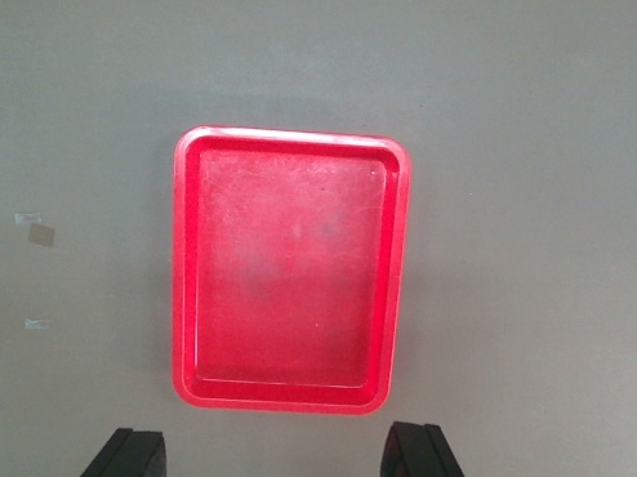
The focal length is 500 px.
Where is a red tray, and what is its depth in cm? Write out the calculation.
Pixel: (290, 218)
Edges: (277, 409), (294, 131)
Size in the image = sqrt((294 - 277)^2 + (409 - 131)^2) = 279 px
Physical size: about 32.8 cm
Distance from the camera = focal length * physical size / size in the image = 500 * 32.8 / 279 = 58.8 cm
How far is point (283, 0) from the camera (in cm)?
54.8
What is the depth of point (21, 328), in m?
0.615
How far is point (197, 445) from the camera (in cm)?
65.0
